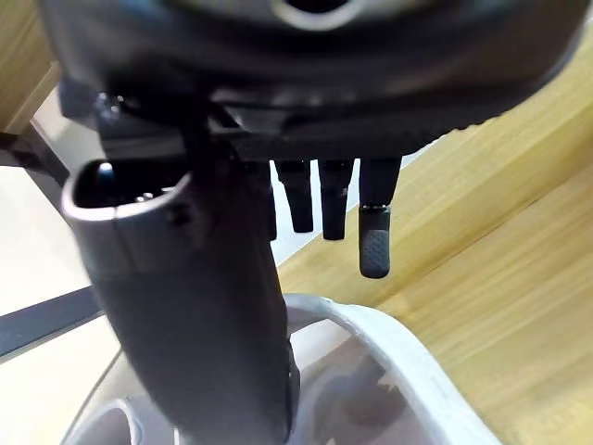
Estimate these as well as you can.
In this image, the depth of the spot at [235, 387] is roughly 6.4 cm.
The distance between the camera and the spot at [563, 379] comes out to 9.4 cm.
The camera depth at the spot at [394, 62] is 4.3 cm.
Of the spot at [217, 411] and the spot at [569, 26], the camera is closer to the spot at [569, 26].
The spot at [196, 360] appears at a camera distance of 5.9 cm.
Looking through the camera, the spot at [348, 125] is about 5.5 cm away.
